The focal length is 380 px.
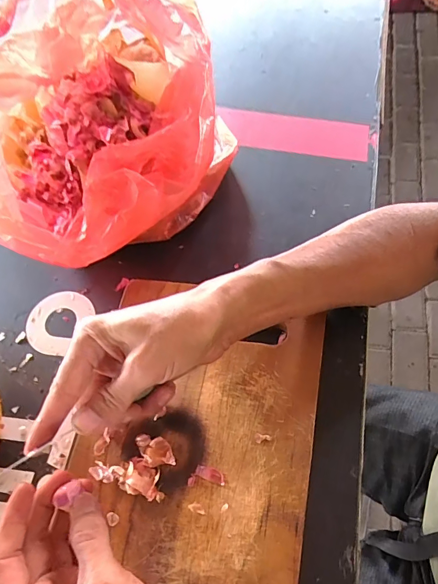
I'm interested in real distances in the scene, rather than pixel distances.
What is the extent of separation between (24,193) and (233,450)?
0.35 m

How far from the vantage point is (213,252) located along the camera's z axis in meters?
0.43

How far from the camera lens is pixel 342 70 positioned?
0.55 metres

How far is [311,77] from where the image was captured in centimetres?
56.6

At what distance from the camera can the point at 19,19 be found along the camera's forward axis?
43.7 cm

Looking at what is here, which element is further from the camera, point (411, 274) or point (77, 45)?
point (77, 45)

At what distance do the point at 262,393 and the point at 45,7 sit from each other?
41.2 cm

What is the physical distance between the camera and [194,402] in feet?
1.05

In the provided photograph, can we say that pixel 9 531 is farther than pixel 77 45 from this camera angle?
No

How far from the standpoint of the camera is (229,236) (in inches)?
17.39

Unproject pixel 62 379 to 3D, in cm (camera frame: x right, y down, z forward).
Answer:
(-9.4, 5.8, 24.1)

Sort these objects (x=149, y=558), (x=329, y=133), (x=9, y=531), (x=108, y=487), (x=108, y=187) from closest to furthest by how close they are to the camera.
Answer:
(x=9, y=531), (x=149, y=558), (x=108, y=487), (x=108, y=187), (x=329, y=133)

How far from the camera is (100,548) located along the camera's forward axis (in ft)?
0.66

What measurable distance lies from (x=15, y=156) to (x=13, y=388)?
280 mm

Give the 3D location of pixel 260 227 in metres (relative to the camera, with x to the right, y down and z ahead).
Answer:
(0.051, -0.060, 0.439)

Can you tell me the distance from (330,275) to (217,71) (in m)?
0.40

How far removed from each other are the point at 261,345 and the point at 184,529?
168 mm

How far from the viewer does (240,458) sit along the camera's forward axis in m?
0.28

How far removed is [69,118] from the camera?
1.465ft

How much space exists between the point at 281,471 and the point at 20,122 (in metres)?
0.49

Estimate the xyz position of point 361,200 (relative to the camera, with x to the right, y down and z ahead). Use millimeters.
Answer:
(164, -92, 442)

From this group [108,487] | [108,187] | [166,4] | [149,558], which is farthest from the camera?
[166,4]

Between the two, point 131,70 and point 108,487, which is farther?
point 131,70
